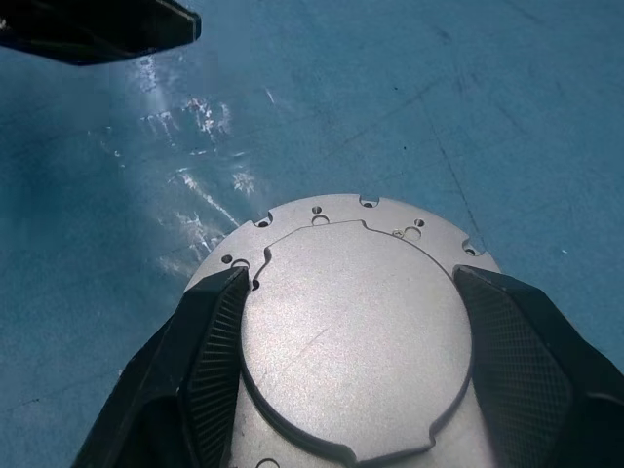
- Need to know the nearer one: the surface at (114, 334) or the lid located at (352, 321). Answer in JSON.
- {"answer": "lid located at (352, 321)"}
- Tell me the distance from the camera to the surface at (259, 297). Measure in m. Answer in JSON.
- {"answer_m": 0.097}
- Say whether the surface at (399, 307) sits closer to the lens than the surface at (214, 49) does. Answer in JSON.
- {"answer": true}
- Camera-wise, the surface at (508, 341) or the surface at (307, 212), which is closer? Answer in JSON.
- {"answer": "surface at (508, 341)"}
